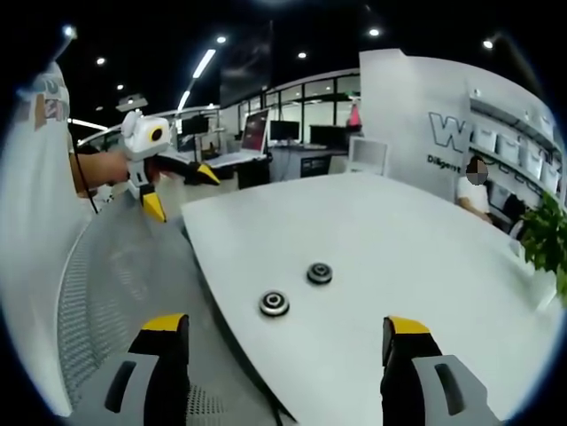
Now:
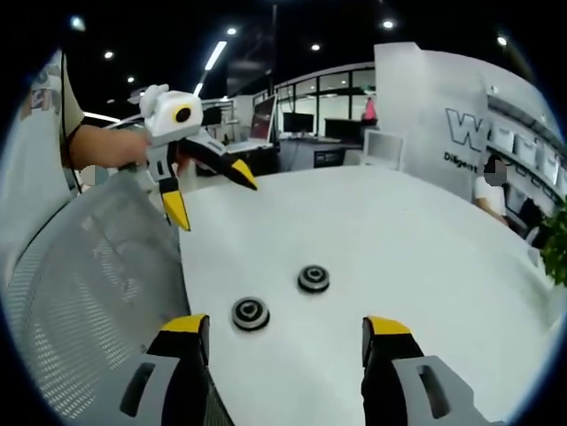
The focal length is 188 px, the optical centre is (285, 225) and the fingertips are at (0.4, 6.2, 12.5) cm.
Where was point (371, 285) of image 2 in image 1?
[368, 277]
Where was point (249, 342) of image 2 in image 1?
[274, 327]
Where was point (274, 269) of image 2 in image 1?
[281, 266]
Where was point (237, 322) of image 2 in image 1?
[264, 310]
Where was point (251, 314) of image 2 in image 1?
[275, 303]
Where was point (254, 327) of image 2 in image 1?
[278, 313]
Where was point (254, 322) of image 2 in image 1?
[278, 309]
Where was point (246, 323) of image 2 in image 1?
[272, 310]
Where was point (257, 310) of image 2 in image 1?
[280, 300]
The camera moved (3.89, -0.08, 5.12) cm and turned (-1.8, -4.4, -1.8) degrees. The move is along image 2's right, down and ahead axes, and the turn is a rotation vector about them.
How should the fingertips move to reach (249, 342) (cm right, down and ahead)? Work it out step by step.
Match in image 1: (274, 327)
Lens distortion: too large to triangulate
Depth ≈ 17.5 cm
Right of the camera ≈ -4.0 cm
Down from the camera ≈ 12.8 cm
Offset = (right, down, depth) - fingertips = (-4.0, 12.8, 17.5) - (0.4, 6.2, 12.5) = (-4.4, 6.6, 5.0) cm
Between the fingers? no
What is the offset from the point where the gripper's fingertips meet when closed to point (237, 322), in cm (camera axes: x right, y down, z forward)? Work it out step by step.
Match in image 1: (264, 310)
Lens distortion: too large to triangulate
Depth ≈ 18.1 cm
Right of the camera ≈ -5.2 cm
Down from the camera ≈ 10.6 cm
Offset = (right, down, depth) - fingertips = (-5.2, 10.6, 18.1) - (0.4, 6.2, 12.5) = (-5.6, 4.4, 5.6) cm
Between the fingers? no
